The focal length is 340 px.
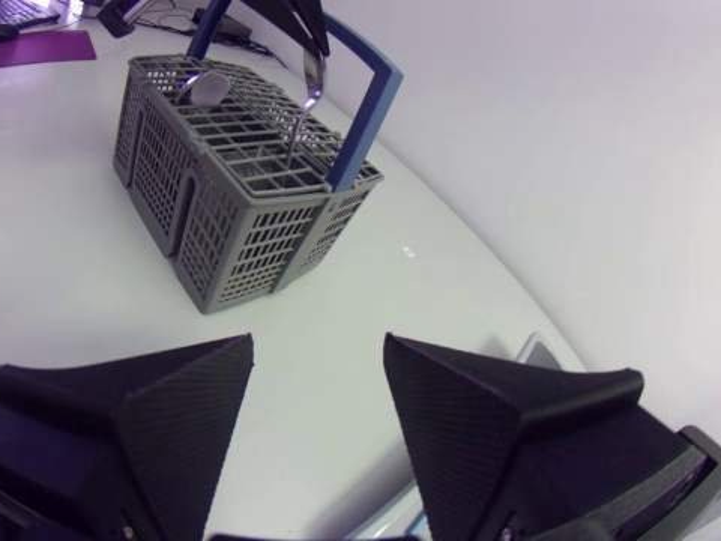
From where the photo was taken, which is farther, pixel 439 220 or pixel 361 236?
pixel 439 220

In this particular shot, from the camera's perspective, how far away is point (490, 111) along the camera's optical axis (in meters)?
0.59

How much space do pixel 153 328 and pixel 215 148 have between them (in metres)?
0.13

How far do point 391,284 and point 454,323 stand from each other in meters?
0.10

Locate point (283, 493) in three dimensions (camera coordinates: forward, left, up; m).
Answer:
(0.184, 0.046, -0.146)

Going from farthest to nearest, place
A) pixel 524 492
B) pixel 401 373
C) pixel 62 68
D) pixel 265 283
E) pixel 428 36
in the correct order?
pixel 428 36 → pixel 62 68 → pixel 265 283 → pixel 401 373 → pixel 524 492

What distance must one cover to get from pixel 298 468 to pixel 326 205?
0.589 feet

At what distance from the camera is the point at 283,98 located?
0.30 metres

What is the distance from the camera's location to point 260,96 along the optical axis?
0.890ft

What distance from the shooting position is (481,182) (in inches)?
25.59

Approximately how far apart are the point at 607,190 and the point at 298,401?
62.1 cm

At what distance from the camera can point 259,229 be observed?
0.20 m

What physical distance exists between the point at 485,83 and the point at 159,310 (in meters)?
0.67

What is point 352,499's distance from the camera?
204 mm

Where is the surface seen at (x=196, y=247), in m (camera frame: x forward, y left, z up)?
(0.217, 0.113, 0.015)

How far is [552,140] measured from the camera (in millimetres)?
541

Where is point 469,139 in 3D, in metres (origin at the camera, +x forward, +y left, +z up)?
(0.638, -0.228, 0.263)

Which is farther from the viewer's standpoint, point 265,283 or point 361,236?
point 361,236

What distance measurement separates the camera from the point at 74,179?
0.24 m

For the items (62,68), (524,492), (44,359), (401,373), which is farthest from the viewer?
(62,68)

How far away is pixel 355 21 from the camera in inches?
27.24

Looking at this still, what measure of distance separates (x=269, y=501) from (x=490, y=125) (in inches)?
26.98

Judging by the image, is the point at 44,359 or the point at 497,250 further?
the point at 497,250
